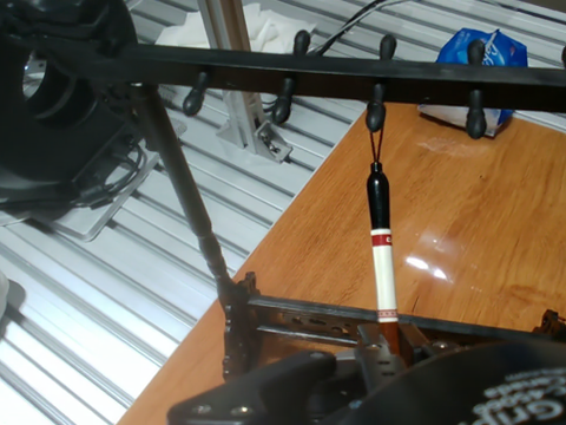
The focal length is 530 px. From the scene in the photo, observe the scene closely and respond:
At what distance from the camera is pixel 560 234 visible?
0.543 metres

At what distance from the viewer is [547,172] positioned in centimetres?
59.0

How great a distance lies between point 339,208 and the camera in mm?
590

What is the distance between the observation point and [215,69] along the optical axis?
8.39 inches

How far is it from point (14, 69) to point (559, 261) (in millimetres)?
549

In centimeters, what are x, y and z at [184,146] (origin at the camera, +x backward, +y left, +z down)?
(-67.6, 12.4, -8.2)

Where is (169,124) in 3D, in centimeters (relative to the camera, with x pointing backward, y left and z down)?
(-25.5, 5.4, -4.2)

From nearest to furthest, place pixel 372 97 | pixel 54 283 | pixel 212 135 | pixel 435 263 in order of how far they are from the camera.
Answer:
pixel 372 97 < pixel 435 263 < pixel 54 283 < pixel 212 135

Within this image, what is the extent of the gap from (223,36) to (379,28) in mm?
339

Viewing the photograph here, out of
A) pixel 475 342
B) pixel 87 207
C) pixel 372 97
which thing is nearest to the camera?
pixel 372 97

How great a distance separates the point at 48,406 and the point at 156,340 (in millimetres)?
108

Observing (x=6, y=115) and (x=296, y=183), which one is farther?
(x=296, y=183)

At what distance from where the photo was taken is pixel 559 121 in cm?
63.3

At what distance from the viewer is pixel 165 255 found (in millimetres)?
582

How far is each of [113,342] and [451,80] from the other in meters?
0.439

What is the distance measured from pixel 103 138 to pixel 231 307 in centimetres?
32.4

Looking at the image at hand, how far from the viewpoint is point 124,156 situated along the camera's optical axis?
0.643 metres

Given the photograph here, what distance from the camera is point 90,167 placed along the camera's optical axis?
2.034ft

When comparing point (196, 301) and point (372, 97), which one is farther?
point (196, 301)

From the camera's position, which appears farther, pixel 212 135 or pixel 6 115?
pixel 212 135

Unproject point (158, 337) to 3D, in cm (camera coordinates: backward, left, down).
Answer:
(-52.7, 12.2, 12.2)

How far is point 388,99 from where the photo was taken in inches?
8.18

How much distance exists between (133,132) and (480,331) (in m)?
0.473
